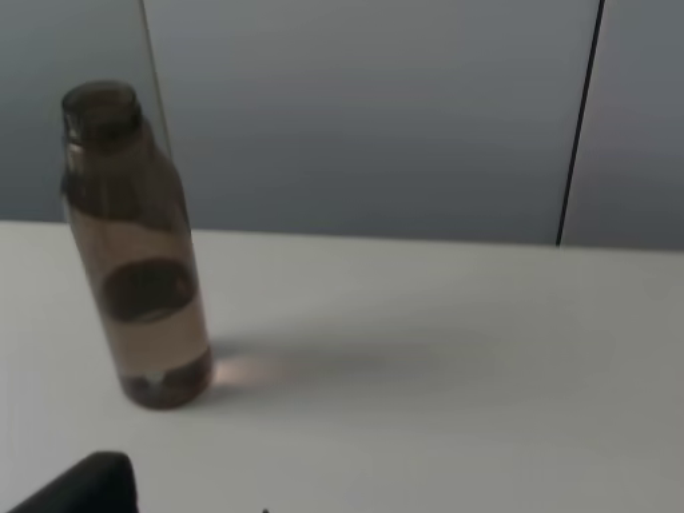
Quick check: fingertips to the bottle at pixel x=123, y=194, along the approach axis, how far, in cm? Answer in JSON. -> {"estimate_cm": 33}
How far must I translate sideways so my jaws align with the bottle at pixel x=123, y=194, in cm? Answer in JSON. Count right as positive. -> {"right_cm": -16}
